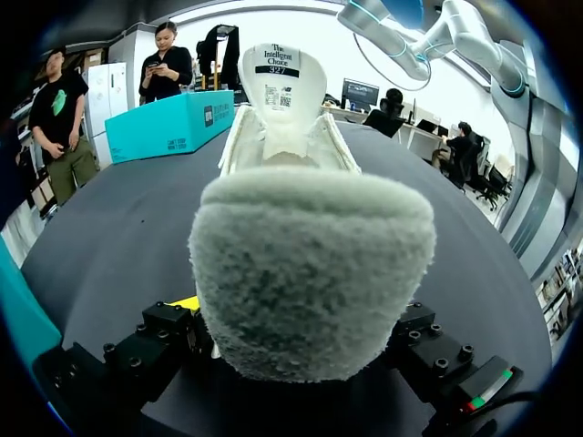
Where along the depth axis is the tongue at pixel (x=278, y=76), counting from the camera? -> It's roughly 11.2 cm from the lens.
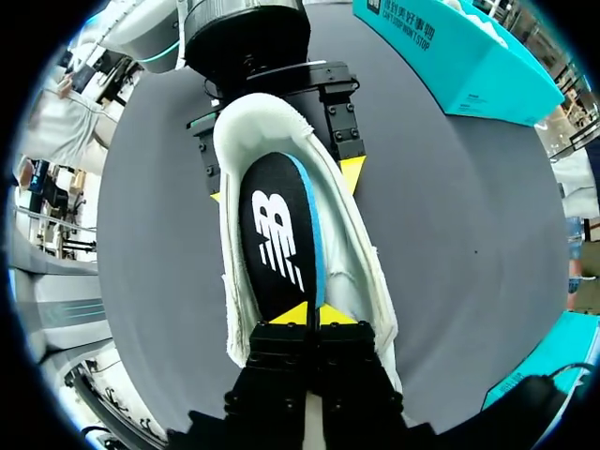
Where along the depth axis is the blue-edged black insole at pixel (x=272, y=234), counting from the camera? -> It's roughly 10.3 cm from the lens.
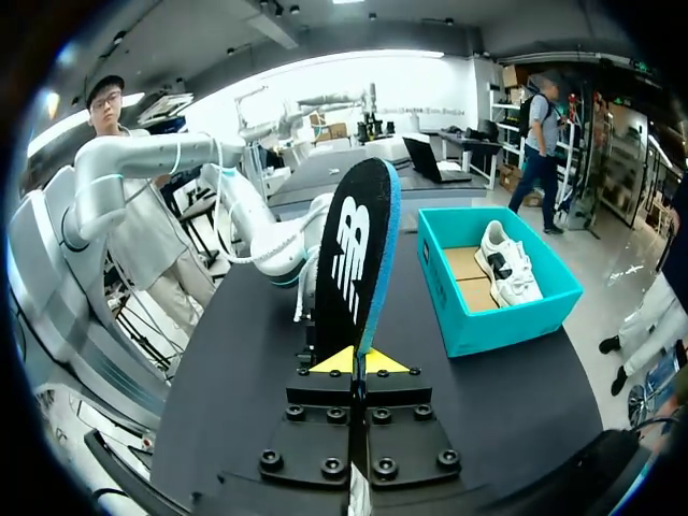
Where along the depth axis is the point at (x=280, y=146), counting from the camera? -> It's roughly 366.4 cm from the lens.
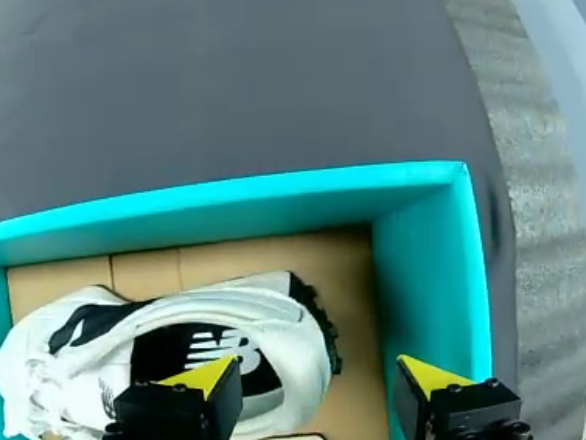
Where along the depth axis is the point at (x=462, y=251), counting from the camera? -> It's roughly 10.9 cm from the lens.
